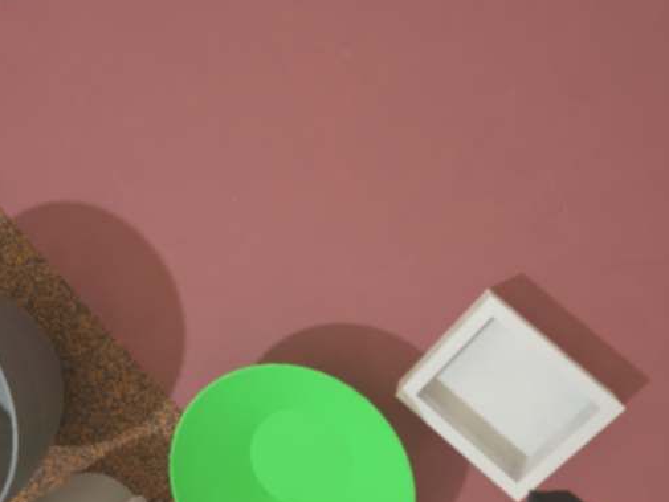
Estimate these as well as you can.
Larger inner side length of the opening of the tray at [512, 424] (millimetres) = 77
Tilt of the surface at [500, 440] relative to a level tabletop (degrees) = 0
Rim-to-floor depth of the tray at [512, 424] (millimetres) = 16
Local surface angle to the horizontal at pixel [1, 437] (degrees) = 45
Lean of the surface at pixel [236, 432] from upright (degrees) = 51
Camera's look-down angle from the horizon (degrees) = 77
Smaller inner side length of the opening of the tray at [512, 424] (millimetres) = 64
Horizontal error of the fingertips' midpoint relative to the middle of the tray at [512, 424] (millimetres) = 90
